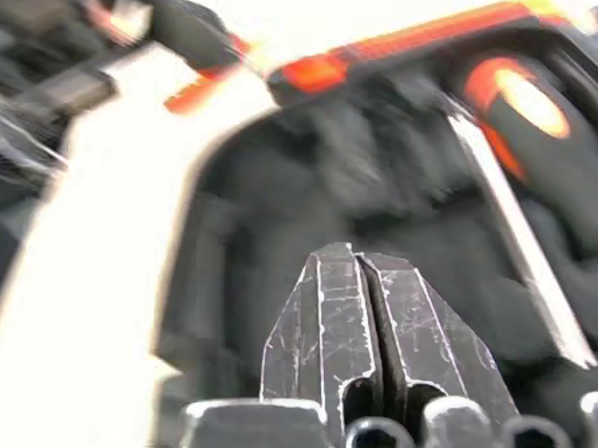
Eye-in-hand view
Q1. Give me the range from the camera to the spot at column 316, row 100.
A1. 20cm.

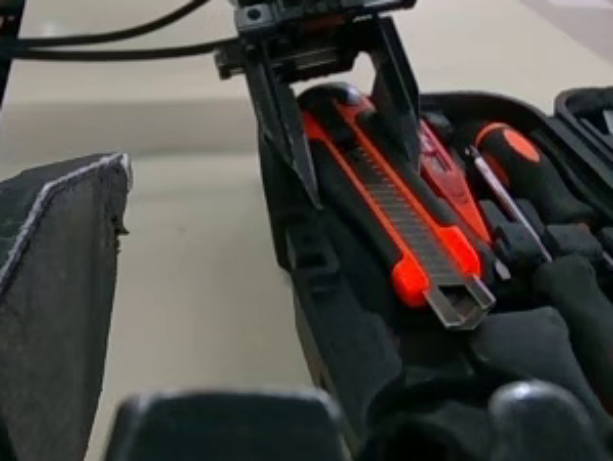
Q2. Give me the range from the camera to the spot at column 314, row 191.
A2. 29cm.

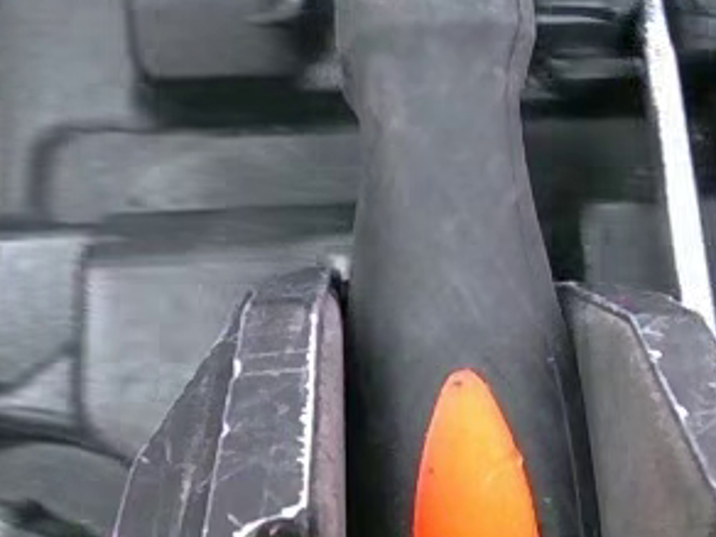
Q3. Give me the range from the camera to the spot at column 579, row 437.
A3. 8cm.

